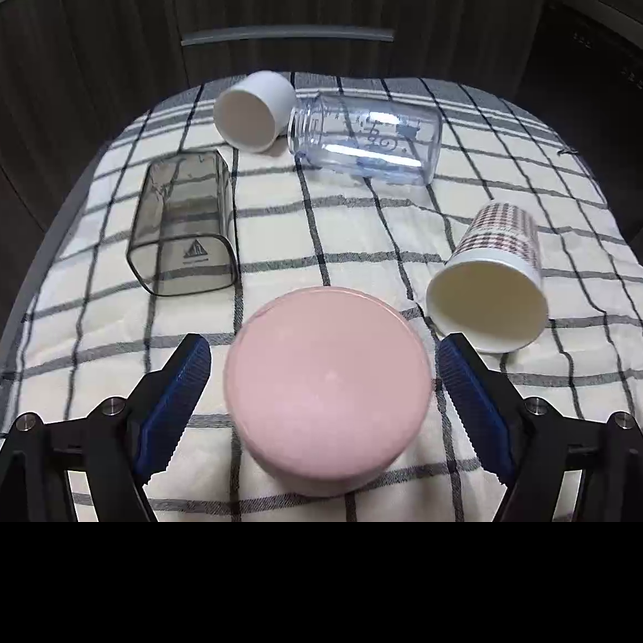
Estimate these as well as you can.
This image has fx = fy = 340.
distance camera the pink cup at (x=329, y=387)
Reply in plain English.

It's about 8.4 cm away.

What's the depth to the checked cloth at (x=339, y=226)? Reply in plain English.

It's about 26.2 cm away.

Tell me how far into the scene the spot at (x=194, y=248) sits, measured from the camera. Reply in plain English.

It's about 24.1 cm away.

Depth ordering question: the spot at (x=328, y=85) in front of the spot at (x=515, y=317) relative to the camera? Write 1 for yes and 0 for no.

0

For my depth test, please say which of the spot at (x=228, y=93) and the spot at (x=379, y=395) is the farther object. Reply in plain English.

The spot at (x=228, y=93).

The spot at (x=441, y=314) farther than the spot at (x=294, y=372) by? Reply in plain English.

Around 11.3 cm deeper.

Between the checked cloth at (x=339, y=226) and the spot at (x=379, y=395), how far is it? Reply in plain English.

It's about 18.8 cm.

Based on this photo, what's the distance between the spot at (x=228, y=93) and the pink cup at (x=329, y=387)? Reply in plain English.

I get 27.5 cm.

